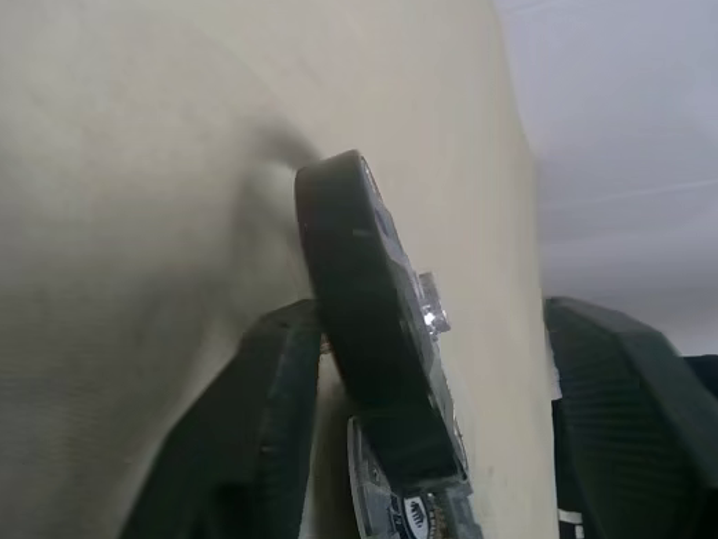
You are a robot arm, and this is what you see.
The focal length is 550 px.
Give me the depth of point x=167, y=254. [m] The camera is 0.100 m from point x=167, y=254.
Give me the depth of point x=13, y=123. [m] The camera is 0.079 m from point x=13, y=123.
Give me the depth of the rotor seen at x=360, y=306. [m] The camera is 0.099 m from the rotor seen at x=360, y=306.
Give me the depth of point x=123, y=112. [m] The camera is 0.098 m from point x=123, y=112.
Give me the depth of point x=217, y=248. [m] The camera is 0.112 m from point x=217, y=248.
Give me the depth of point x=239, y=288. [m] The camera is 0.116 m from point x=239, y=288.
